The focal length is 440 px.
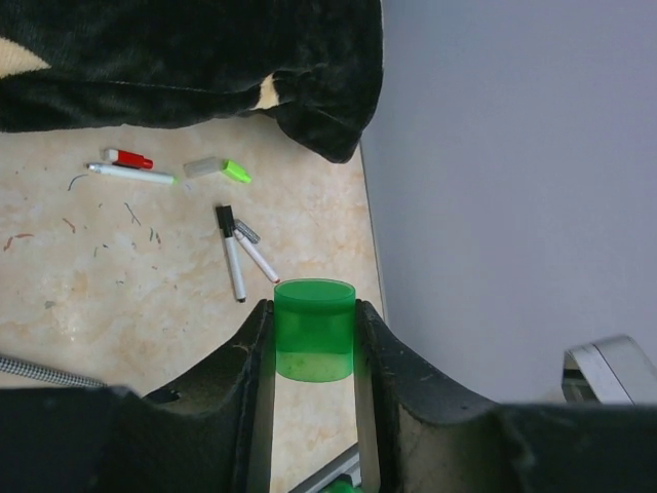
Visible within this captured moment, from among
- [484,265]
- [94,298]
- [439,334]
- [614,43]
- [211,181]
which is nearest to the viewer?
[94,298]

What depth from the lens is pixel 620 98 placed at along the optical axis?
20.83 inches

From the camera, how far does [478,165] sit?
2.117 ft

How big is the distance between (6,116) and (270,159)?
1.034 ft

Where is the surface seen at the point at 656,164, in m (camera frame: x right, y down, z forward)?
(0.375, -0.093, 0.514)

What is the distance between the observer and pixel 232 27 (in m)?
0.29

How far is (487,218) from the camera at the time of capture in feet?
2.12

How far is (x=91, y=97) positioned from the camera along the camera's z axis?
265mm

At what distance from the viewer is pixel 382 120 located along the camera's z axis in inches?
29.06

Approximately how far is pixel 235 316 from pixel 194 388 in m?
0.41

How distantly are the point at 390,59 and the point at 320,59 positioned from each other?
0.40 m

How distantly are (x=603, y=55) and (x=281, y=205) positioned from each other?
425 mm

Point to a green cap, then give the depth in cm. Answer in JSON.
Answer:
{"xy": [313, 327], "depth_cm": 13.3}

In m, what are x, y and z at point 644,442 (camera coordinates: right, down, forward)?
(0.023, 0.014, 0.032)

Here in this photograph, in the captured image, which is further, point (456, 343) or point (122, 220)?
point (456, 343)

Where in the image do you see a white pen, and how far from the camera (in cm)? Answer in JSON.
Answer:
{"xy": [130, 175], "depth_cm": 39.1}

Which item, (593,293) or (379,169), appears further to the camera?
(379,169)

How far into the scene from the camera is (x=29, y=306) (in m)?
0.33

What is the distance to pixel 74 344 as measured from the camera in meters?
0.35
